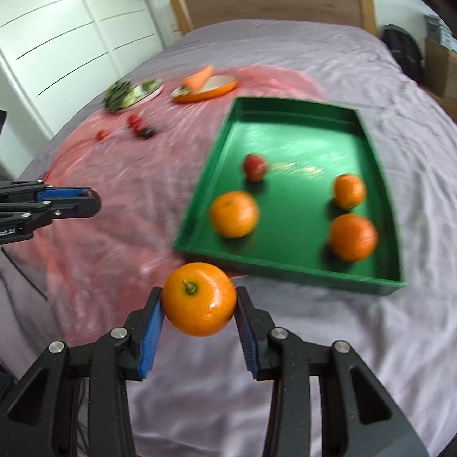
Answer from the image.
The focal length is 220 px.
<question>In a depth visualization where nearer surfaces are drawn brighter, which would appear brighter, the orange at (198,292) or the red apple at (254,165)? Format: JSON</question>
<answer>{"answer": "the orange"}</answer>
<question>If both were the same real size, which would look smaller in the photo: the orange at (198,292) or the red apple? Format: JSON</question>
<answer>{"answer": "the red apple"}</answer>
